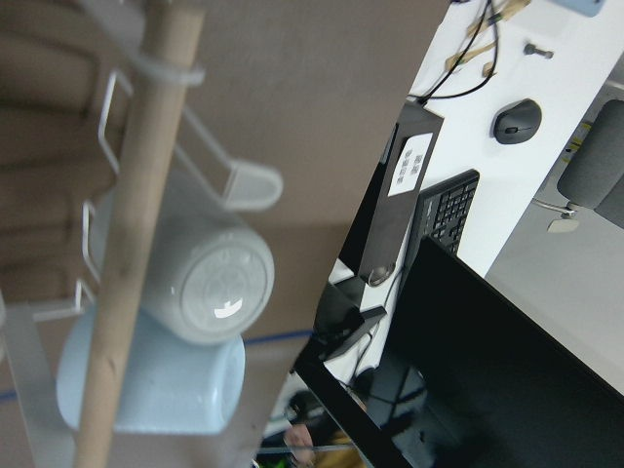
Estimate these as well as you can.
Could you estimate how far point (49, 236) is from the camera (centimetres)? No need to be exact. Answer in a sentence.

From where the picture was taken, point (49, 236) is about 31 cm away.

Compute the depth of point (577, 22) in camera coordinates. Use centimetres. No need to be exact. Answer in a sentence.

From the look of it, point (577, 22) is 73 cm from the camera.

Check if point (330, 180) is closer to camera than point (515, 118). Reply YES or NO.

YES

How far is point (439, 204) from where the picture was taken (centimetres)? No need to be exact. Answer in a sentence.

The camera is separated from point (439, 204) by 76 cm.

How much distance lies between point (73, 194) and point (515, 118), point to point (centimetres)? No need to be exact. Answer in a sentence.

The distance separating point (73, 194) and point (515, 118) is roughly 68 cm.

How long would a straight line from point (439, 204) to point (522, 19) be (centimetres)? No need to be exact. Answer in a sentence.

Measured in 3D, the distance from point (439, 204) to point (522, 19) is 30 cm.

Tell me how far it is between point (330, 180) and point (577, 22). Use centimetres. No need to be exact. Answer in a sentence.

Point (330, 180) and point (577, 22) sit about 58 cm from each other.

